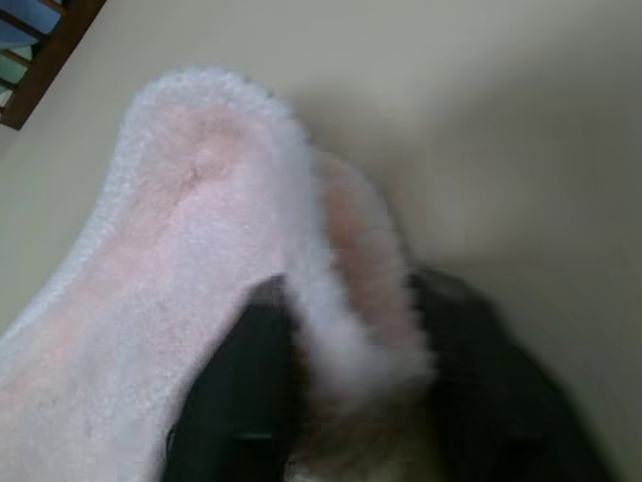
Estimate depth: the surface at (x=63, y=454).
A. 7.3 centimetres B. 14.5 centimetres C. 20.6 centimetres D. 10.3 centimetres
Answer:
B.
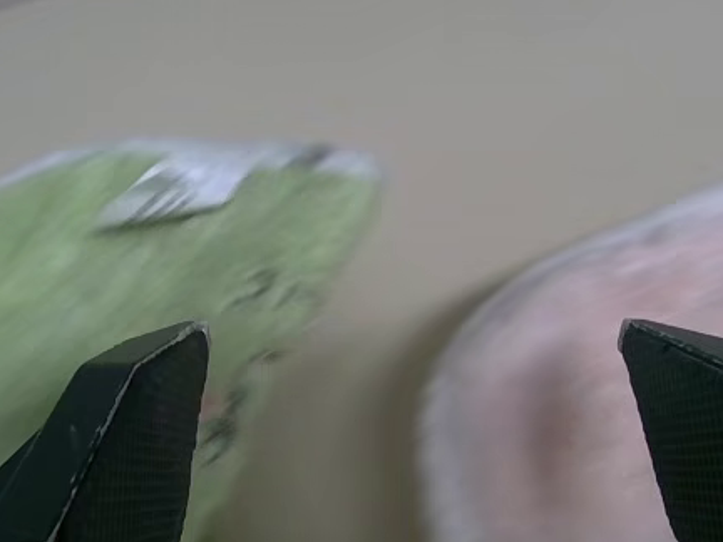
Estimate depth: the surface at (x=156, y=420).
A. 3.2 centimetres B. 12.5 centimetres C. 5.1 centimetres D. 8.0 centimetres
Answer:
D.
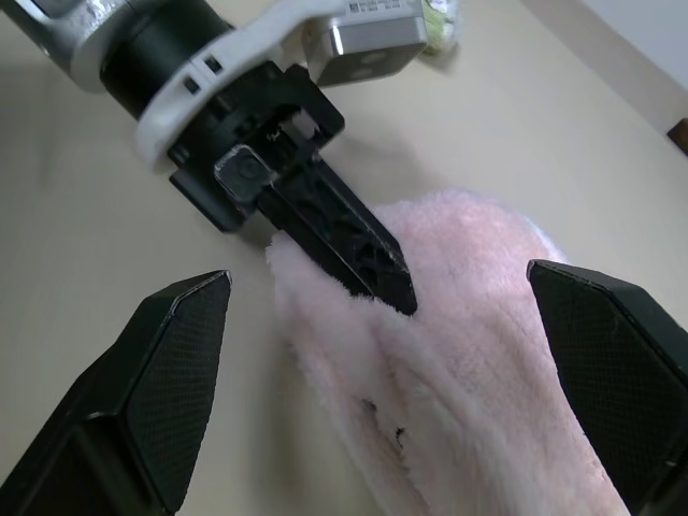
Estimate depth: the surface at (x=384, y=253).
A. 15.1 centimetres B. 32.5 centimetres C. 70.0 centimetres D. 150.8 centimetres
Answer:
A.
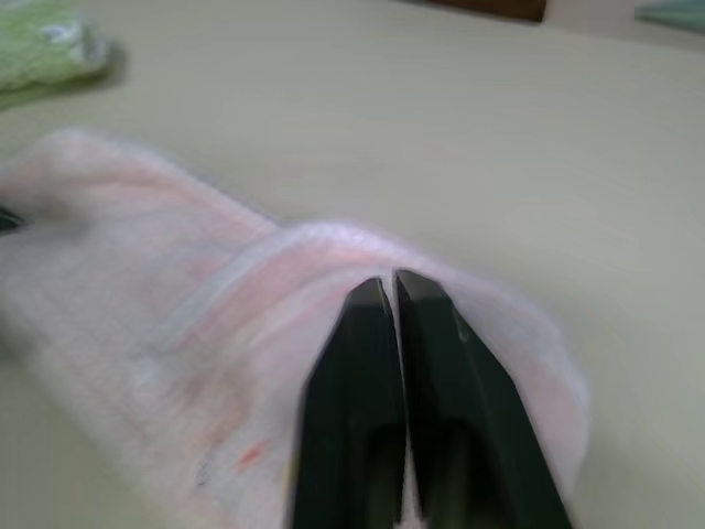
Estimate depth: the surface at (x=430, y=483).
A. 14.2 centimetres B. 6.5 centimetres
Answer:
B.
